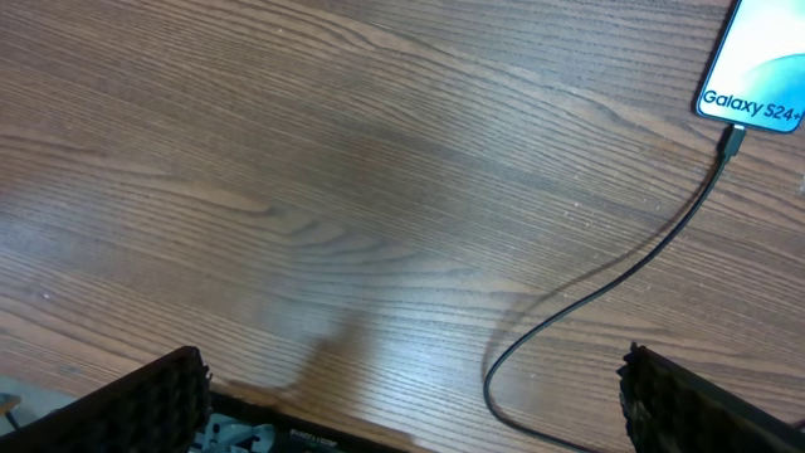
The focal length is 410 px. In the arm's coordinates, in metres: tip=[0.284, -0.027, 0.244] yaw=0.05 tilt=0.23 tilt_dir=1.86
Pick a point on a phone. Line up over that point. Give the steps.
Phone: pixel (752, 87)
Spot straight below the gripper: (420, 198)
Offset right in the picture ≈ 0.242 m
Offset up in the picture ≈ 0.088 m
Picture right, in the arm's axes = (cos(yaw), sin(yaw)) = (cos(0.05), sin(0.05)) = (0.999, 0.050)
Picture up, in the arm's axes = (-sin(yaw), cos(yaw)) = (-0.050, 0.999)
Move = offset right * picture right + offset up * picture up = 0.242 * (0.999, 0.050) + 0.088 * (-0.050, 0.999) = (0.237, 0.100) m
Goal = tip + move = (0.284, -0.027) + (0.237, 0.100) = (0.521, 0.073) m
Distance to move = sqrt(0.237^2 + 0.100^2) = 0.257 m
Lined up before moving (within 0.02 m)? 0.257 >= 0.02, so no
